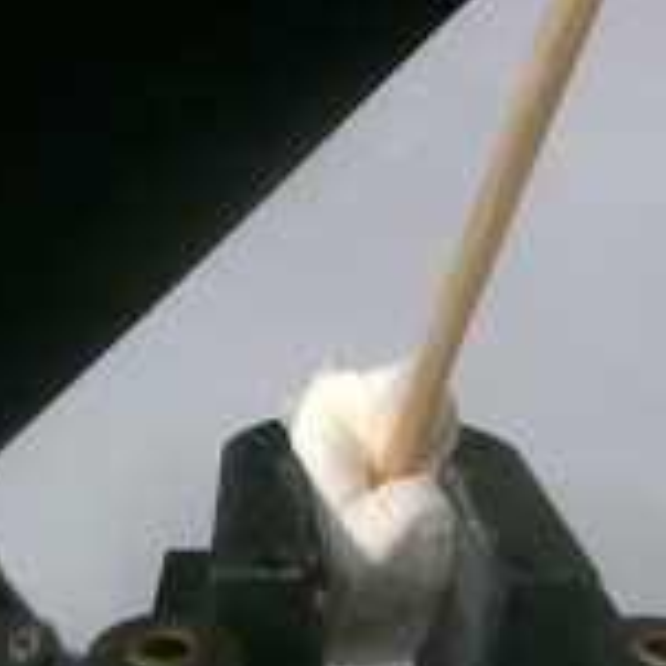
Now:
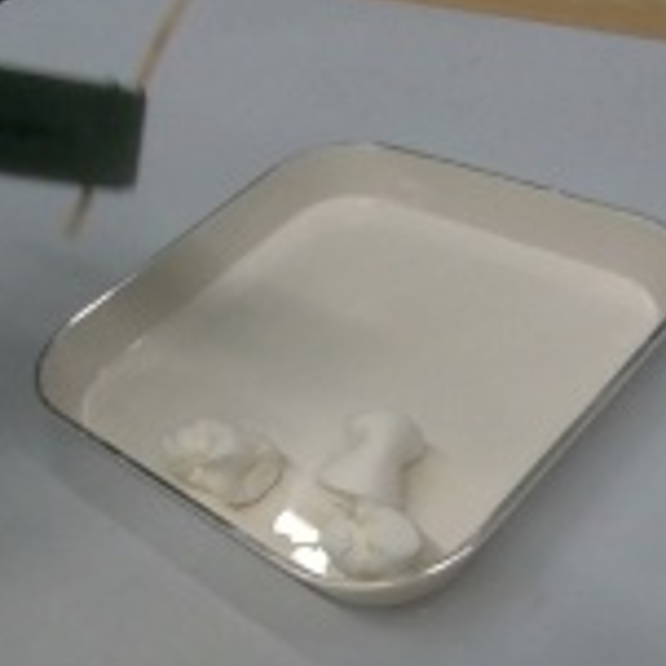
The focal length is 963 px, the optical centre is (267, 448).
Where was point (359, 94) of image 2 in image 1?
out of view
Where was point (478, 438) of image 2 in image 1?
out of view
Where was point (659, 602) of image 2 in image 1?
out of view
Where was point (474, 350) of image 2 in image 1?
out of view
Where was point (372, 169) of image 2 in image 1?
out of view
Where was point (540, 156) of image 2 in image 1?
out of view
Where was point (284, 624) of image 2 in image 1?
out of view
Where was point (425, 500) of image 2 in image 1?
out of view
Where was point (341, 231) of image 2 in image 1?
out of view
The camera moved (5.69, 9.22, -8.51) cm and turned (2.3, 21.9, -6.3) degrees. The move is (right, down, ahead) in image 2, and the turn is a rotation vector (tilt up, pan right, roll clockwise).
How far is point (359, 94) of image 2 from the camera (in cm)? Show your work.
Same point in image 1: out of view, so can't triangulate
Estimated depth ≈ 39.5 cm
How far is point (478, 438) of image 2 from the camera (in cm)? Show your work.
Same point in image 1: out of view, so can't triangulate
Estimated depth ≈ 25.1 cm
